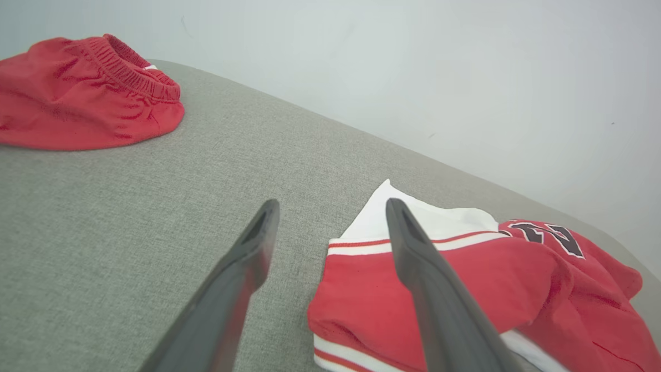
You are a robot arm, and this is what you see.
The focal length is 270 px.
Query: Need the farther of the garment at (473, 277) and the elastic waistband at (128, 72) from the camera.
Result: the elastic waistband
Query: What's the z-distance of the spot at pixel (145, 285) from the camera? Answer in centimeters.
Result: about 15.8 centimeters
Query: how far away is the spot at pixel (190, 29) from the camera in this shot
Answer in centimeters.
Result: about 57.1 centimeters
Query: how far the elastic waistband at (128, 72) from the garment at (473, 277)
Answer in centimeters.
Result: about 32.5 centimeters
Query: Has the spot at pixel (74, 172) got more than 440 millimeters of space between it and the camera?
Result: no
